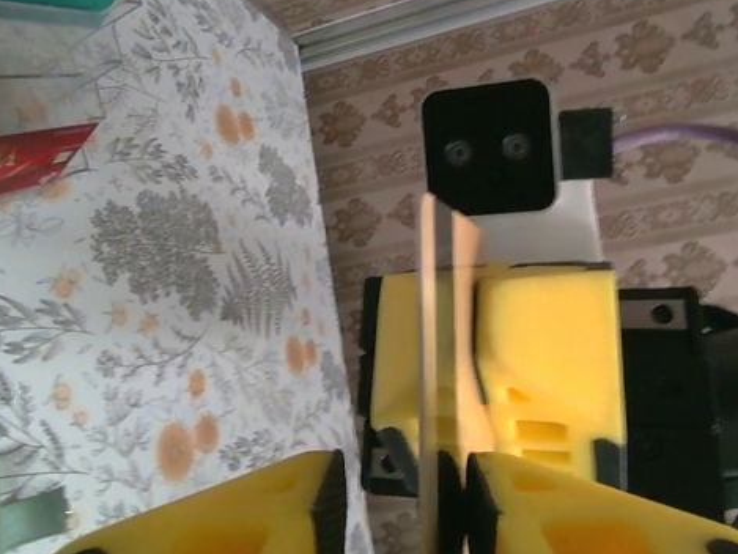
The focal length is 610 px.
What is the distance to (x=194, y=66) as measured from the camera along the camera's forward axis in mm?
544

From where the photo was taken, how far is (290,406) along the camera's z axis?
0.609 metres

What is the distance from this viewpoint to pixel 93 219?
0.396 meters

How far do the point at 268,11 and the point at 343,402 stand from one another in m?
0.483

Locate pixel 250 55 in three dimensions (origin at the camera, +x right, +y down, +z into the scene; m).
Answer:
(-0.128, -0.239, 0.659)

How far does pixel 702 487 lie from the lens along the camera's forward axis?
154 mm

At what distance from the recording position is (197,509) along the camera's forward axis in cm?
7.3

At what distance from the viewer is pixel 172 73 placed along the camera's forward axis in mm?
509

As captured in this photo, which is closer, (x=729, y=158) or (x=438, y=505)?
(x=438, y=505)

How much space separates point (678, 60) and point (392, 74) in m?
0.364

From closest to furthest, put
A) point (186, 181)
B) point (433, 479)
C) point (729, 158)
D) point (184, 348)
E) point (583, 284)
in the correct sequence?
1. point (433, 479)
2. point (583, 284)
3. point (184, 348)
4. point (186, 181)
5. point (729, 158)

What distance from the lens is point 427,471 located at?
84mm

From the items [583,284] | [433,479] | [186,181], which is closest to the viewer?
[433,479]

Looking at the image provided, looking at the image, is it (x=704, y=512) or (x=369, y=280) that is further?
(x=369, y=280)

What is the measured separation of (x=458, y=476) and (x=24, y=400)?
307 mm

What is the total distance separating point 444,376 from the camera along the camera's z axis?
0.087 m

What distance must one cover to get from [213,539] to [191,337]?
0.420m

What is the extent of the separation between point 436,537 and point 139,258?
388 mm

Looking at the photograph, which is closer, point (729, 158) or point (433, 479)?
point (433, 479)

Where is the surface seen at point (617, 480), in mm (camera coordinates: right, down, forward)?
(51, 42, 124)

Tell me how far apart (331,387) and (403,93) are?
0.405 m

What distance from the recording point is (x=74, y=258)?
375 millimetres

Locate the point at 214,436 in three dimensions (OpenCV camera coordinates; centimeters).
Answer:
(-11.8, 12.3, 48.0)
